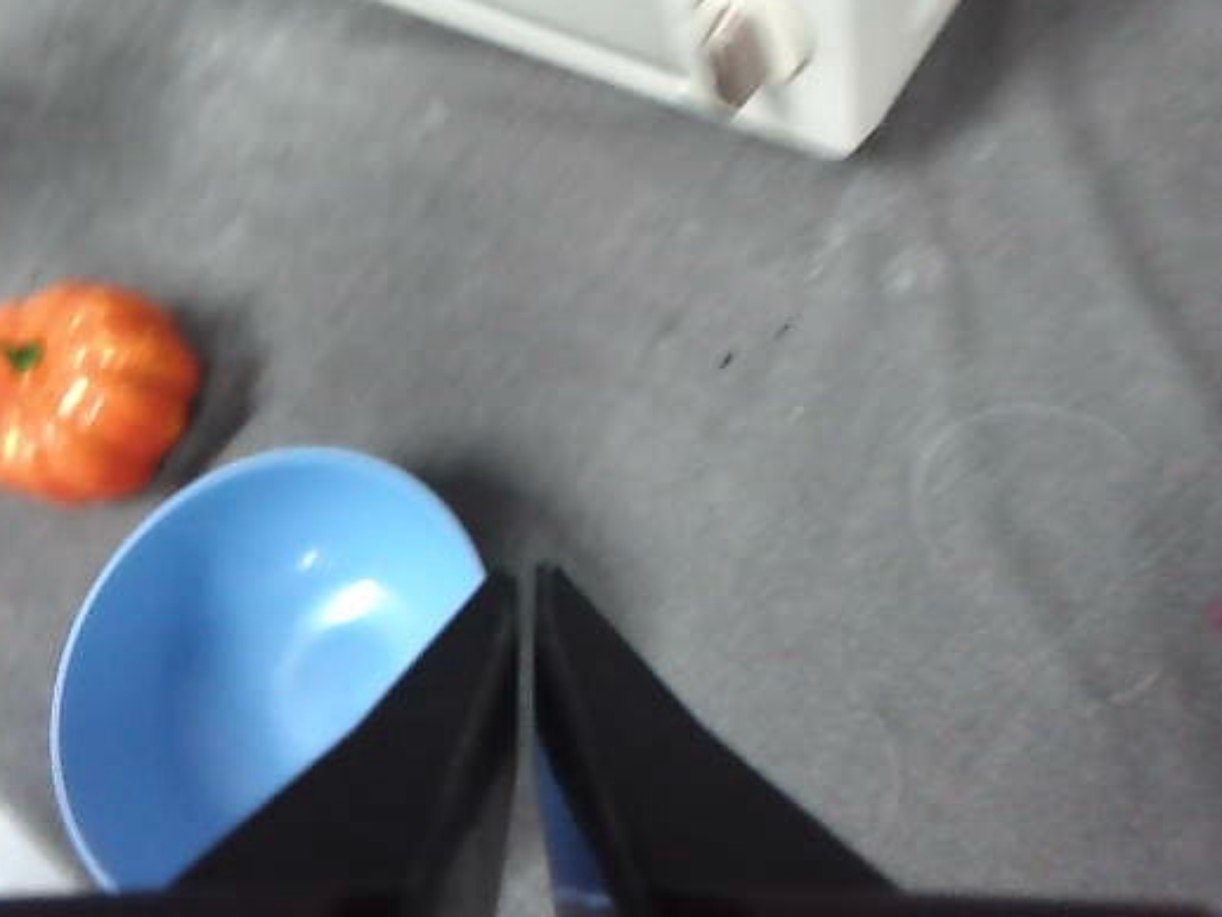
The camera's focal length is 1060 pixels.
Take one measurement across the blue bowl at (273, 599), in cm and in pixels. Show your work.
Physical span ≈ 13.2 cm
Edge pixels: (56, 789), (415, 481)
Span in the image = √((415 − 56)² + (789 − 481)²) = 473 px
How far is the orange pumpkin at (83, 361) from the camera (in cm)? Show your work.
Physical span ≈ 8.0 cm
Edge pixels: (43, 498), (106, 284)
Span in the image = √((106 − 43)² + (498 − 284)²) = 223 px
Depth = focal length × physical span / span in the image = 1060 × 8.0 / 223 = 38.0 cm
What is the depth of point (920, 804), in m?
0.292
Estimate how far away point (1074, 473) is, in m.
0.318
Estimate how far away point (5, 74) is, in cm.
53.3
